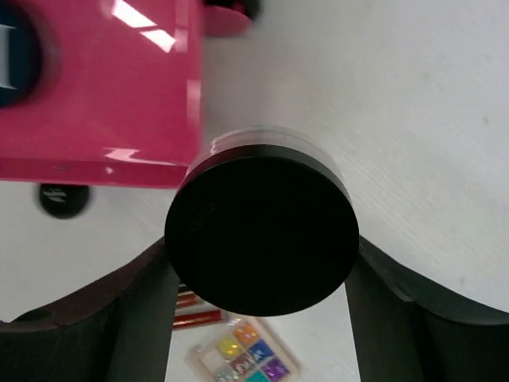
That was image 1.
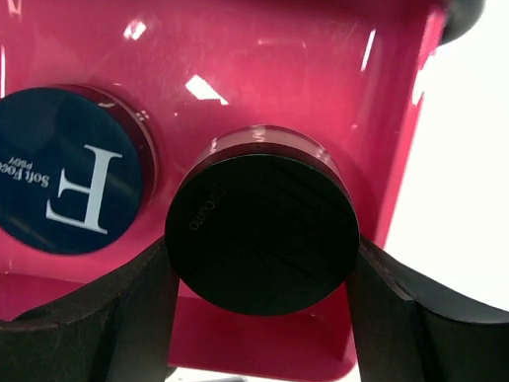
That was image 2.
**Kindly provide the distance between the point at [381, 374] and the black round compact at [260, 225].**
2.0 inches

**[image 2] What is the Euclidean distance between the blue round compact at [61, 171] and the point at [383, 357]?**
4.9 inches

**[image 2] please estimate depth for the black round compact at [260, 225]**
4.7 inches

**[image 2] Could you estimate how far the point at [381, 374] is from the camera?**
3.8 inches

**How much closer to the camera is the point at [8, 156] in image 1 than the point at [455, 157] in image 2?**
1.8 inches

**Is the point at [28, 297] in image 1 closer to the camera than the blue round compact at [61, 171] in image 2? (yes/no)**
no

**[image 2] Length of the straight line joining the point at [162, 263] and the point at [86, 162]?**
2.2 inches

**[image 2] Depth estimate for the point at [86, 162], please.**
5.7 inches

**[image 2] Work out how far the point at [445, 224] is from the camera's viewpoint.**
11.1 inches

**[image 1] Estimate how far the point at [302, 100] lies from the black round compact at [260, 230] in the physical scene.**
8.7 inches

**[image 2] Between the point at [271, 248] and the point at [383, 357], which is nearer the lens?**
the point at [383, 357]

